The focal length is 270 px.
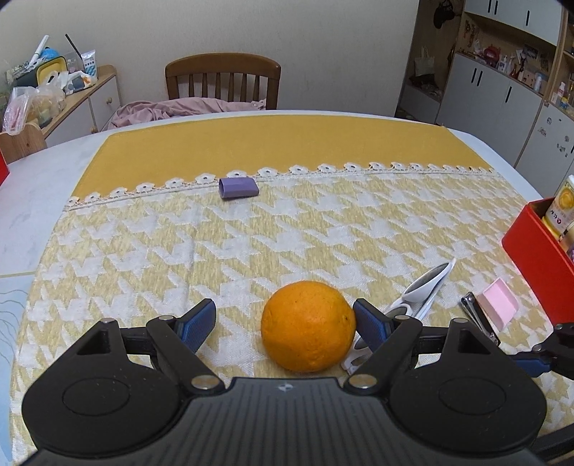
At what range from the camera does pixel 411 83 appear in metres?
2.41

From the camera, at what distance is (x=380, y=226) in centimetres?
25.2

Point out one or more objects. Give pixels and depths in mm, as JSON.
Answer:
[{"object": "chair", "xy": [222, 81], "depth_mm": 878}, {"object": "purple block", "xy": [239, 187], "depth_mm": 256}, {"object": "orange", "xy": [309, 326], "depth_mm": 128}]

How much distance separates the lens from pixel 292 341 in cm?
12.9

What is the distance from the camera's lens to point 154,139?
34.7cm

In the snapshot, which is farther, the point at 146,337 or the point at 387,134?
the point at 387,134

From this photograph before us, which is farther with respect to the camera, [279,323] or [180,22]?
[180,22]

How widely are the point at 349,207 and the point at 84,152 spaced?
0.41 m

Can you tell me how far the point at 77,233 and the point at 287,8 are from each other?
105.3 cm

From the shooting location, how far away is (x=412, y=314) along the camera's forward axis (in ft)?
0.60

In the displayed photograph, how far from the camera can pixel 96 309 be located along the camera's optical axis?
16.8 centimetres

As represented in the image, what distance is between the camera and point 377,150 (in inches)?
14.20

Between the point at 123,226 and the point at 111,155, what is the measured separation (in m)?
0.17

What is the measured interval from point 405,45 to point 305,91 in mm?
566

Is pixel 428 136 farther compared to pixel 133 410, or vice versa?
pixel 428 136

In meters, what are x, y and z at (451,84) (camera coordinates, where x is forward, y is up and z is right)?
(1.851, 1.459, 1.566)

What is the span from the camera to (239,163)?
308 millimetres

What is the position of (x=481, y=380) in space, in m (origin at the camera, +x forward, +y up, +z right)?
(0.048, -0.036, 0.051)
